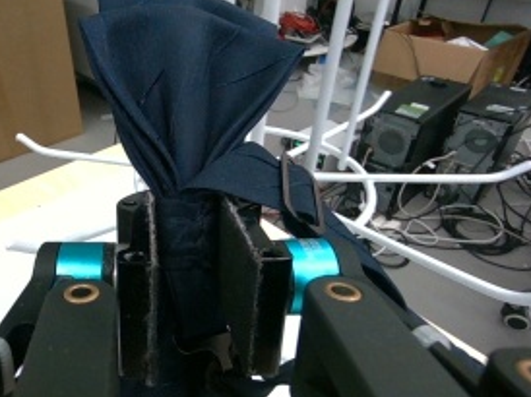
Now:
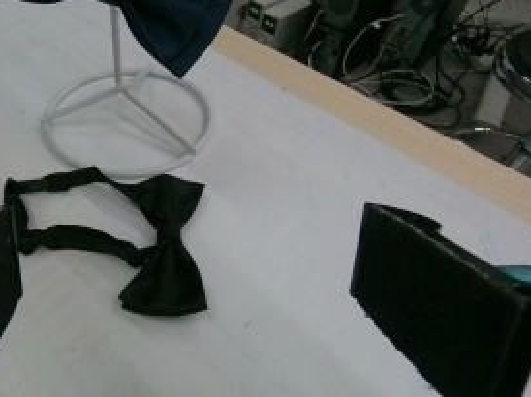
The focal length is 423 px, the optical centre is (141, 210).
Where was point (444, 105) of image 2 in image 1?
[517, 244]
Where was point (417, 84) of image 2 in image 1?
[482, 220]
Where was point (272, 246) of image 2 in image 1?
out of view
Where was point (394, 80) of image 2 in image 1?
[455, 215]
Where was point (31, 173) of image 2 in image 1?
out of view
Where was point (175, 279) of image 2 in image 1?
out of view
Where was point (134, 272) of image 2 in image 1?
out of view
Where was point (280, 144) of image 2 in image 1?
out of view
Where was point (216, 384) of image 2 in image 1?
out of view
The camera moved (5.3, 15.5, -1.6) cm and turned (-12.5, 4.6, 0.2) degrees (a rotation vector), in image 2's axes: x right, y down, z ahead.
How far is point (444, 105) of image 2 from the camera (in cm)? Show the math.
Match in image 1: (517, 244)
Lens distortion: small
With the camera's turn undone = (517, 244) rotated by (12.5, -4.6, -0.2) degrees = (462, 151)
Shift in y = 151 - 105 = 46 px
Pixels from centre = 151 - 210 = -59 px
Depth = (focal length * move down - pixels from centre * move ahead) / shift = (423 * 15.5 - (-59) * (-1.6)) / 46 = (6556.5 - 94.4) / 46 = 6462.1 / 46 = 140.5 cm
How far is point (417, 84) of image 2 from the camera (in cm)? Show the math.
Match in image 1: (482, 220)
Lens distortion: small
With the camera's turn undone = (482, 220) rotated by (12.5, -4.6, -0.2) degrees = (435, 128)
Shift in y = 128 - 84 = 44 px
Pixels from centre = 128 - 210 = -82 px
Depth = (focal length * move down - pixels from centre * move ahead) / shift = (423 * 15.5 - (-82) * (-1.6)) / 44 = (6556.5 - 131.2) / 44 = 6425.3 / 44 = 146.0 cm
